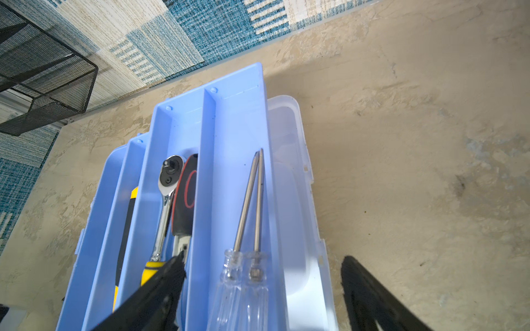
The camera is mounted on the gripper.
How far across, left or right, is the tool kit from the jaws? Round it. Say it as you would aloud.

six centimetres left

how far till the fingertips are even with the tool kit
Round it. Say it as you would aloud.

five centimetres

